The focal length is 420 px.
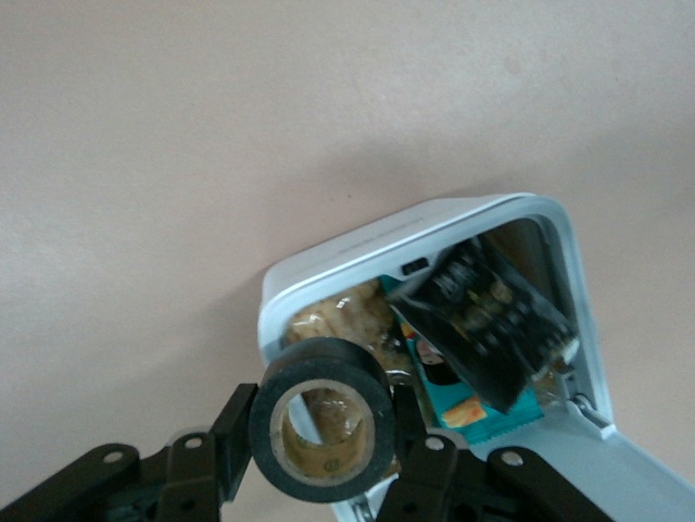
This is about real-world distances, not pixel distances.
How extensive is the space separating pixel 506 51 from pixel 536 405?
23.7cm

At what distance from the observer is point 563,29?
0.301 metres

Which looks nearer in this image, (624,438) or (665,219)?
(624,438)

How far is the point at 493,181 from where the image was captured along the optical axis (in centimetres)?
30.8

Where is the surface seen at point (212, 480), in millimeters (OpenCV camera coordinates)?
(-31, 48, 94)

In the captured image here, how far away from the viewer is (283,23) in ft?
0.864

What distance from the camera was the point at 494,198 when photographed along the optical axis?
18.3 centimetres

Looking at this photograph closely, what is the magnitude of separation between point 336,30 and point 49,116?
18.1 centimetres

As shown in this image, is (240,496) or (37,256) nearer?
(37,256)

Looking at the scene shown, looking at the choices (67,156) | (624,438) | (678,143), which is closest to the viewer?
(624,438)

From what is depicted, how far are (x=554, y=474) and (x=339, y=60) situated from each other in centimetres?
25.9

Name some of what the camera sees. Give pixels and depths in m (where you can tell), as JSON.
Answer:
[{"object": "black packet", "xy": [489, 322], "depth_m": 0.192}, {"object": "dark tape-roll ring", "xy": [326, 361]}]

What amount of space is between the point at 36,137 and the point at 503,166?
304mm

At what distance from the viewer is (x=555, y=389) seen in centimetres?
22.1

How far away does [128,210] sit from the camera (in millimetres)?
262

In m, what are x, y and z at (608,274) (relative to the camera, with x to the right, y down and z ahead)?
(0.210, 0.007, 0.341)

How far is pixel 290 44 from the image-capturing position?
266 mm

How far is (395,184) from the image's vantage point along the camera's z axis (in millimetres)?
294
